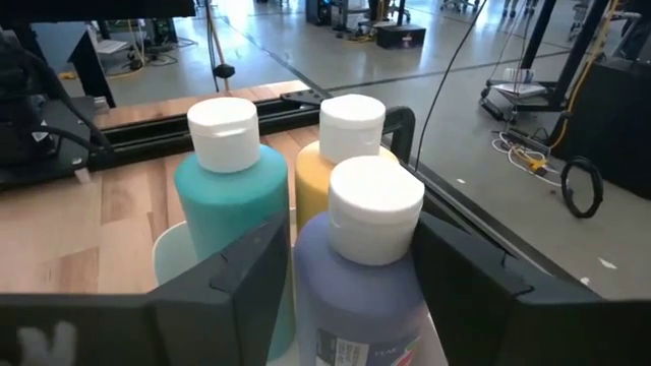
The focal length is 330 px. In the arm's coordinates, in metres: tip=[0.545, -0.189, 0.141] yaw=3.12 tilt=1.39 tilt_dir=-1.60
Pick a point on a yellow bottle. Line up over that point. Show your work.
Yellow bottle: pixel (351, 118)
Where the gripper would land: (354, 240)
Error right in the picture ≈ 0.001 m
Error up in the picture ≈ 0.046 m
Picture right, in the arm's axes = (cos(yaw), sin(yaw)) = (cos(3.12), sin(3.12)) = (-1.000, 0.022)
Picture up, in the arm's axes = (-sin(yaw), cos(yaw)) = (-0.022, -1.000)
Move = error right · picture right + error up · picture up = 0.001 · (-1.000, 0.022) + 0.046 · (-0.022, -1.000) = (-0.002, -0.046) m
Target = tip + move = (0.545, -0.189) + (-0.002, -0.046) = (0.543, -0.235) m
Length of the move = √((-0.002)² + (-0.046)²) = 0.046 m
Lined up before moving (within 0.02 m)? 0.046 ≥ 0.02, so no
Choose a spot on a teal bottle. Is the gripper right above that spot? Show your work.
Teal bottle: pixel (231, 176)
Where the gripper would land: (354, 240)
Error right in the picture ≈ -0.048 m
Error up in the picture ≈ 0.035 m
Picture right, in the arm's axes = (cos(yaw), sin(yaw)) = (cos(3.12), sin(3.12)) = (-1.000, 0.022)
Picture up, in the arm's axes = (-sin(yaw), cos(yaw)) = (-0.022, -1.000)
Move = error right · picture right + error up · picture up = -0.048 · (-1.000, 0.022) + 0.035 · (-0.022, -1.000) = (0.047, -0.036) m
Target = tip + move = (0.545, -0.189) + (0.047, -0.036) = (0.592, -0.225) m
Length of the move = √(0.047² + (-0.036)²) = 0.059 m
Lined up (within 0.02 m)? 0.059 ≥ 0.02, so no
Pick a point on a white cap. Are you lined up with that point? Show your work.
White cap: pixel (222, 117)
Where the gripper would land: (354, 240)
Error right in the picture ≈ -0.050 m
Error up in the picture ≈ 0.040 m
Picture right, in the arm's axes = (cos(yaw), sin(yaw)) = (cos(3.12), sin(3.12)) = (-1.000, 0.022)
Picture up, in the arm's axes = (-sin(yaw), cos(yaw)) = (-0.022, -1.000)
Move = error right · picture right + error up · picture up = -0.050 · (-1.000, 0.022) + 0.040 · (-0.022, -1.000) = (0.049, -0.041) m
Target = tip + move = (0.545, -0.189) + (0.049, -0.041) = (0.594, -0.230) m
Length of the move = √(0.049² + (-0.041)²) = 0.064 m
Lined up (within 0.02 m)? 0.064 ≥ 0.02, so no
